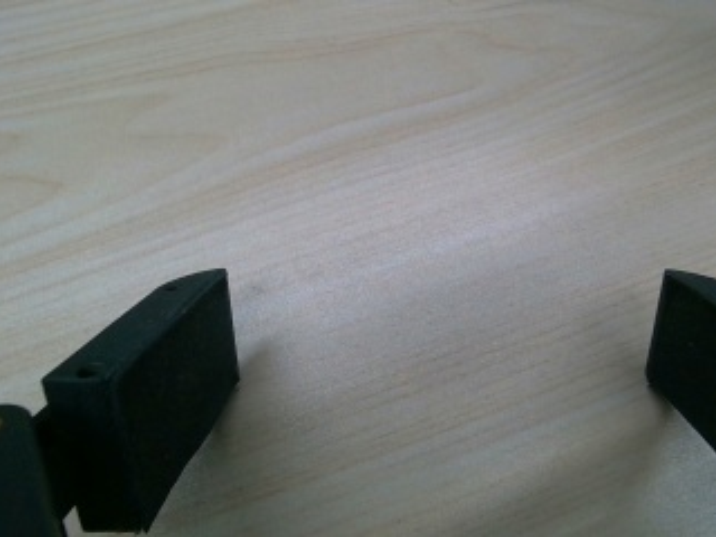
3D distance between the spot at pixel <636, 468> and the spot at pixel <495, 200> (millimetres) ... 66
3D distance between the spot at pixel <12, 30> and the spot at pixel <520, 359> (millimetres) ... 170
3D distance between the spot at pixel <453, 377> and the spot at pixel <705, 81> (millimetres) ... 113
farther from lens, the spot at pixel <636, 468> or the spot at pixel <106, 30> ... spot at pixel <106, 30>
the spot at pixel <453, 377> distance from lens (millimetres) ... 102
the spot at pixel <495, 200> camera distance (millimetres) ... 116
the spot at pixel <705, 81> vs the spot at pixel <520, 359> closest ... spot at pixel <520, 359>
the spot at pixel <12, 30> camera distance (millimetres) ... 152
